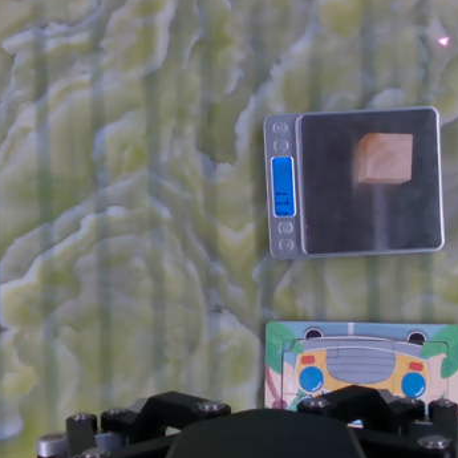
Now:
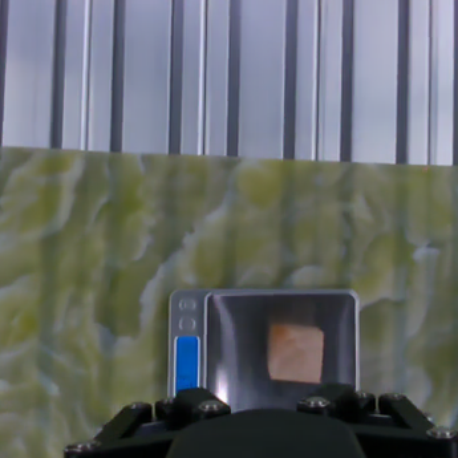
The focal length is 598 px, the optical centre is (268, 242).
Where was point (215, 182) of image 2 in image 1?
[298, 15]
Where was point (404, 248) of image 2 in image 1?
out of view
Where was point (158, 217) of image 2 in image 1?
[247, 51]
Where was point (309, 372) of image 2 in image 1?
[401, 171]
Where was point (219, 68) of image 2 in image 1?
out of view
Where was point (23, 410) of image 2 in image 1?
[139, 232]
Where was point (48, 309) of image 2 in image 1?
[154, 141]
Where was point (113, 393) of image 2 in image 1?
[218, 215]
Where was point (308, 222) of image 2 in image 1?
[387, 48]
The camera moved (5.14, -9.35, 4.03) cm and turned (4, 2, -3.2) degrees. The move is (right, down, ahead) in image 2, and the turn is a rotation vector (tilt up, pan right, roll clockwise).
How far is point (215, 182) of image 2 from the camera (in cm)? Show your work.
In image 1: (298, 15)
Lens distortion: small
Without the rotation = (298, 15) rotated by (-4, -2, 3.2) degrees = (288, 63)
Shift in y = 63 - 182 = -119 px
Pixels from centre = 63 - 242 = -179 px
Depth = (focal length * move down - pixels from centre * move ahead) / shift = (598 * (-9.35) - (-179) * 4.03) / (-119) = (-5591.3 - (-721.37)) / (-119) = -4869.93 / (-119) = 40.9 cm
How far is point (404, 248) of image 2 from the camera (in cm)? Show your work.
In image 1: out of view, so can't triangulate
Depth ~ 42.0 cm
